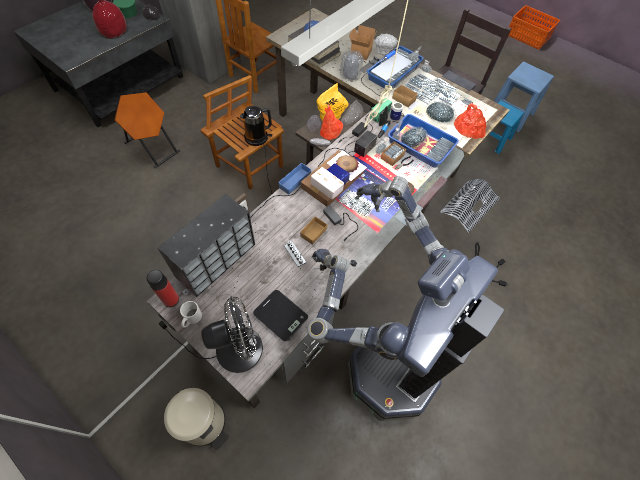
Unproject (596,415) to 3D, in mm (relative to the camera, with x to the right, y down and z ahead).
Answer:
(1689, 1072, 2466)

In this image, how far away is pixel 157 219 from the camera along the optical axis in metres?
3.070

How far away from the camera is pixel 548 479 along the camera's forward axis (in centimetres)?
227.8

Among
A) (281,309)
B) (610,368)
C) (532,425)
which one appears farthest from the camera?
(610,368)

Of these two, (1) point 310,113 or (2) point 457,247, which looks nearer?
(2) point 457,247

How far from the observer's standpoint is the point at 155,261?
2886 mm

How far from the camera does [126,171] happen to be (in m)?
3.298

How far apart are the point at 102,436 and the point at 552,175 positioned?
12.531 feet

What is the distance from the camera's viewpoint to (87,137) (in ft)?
11.392

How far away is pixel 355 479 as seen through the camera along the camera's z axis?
2.241 m

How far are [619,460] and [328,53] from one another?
10.360ft

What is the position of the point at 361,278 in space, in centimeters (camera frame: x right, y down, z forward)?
(29.6, 27.5, 288.2)

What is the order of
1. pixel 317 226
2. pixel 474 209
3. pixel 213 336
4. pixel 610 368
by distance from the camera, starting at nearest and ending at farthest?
pixel 213 336
pixel 317 226
pixel 610 368
pixel 474 209

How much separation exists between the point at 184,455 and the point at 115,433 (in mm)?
424

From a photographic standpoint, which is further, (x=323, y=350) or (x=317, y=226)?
(x=323, y=350)

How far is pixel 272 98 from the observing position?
12.534 ft

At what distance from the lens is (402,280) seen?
9.470 ft

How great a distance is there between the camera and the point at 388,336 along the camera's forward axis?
1.455 m

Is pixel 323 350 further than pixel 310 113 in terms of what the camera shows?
No

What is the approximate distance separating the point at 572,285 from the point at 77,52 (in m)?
4.140

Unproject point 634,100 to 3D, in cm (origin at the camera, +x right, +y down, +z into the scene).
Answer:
(312.9, -138.8, 401.6)

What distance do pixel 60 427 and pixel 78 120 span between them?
8.672 feet

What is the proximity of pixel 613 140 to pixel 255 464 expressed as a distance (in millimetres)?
4022
